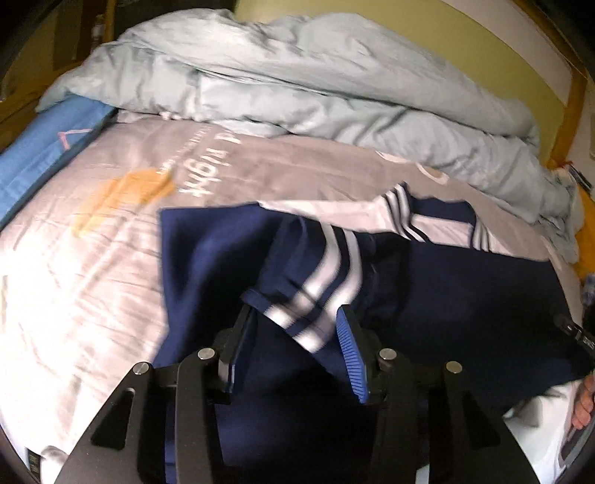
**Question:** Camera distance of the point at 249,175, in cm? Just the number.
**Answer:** 26.8

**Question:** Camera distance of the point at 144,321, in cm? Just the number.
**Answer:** 13.0

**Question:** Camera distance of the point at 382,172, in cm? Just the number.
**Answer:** 32.0

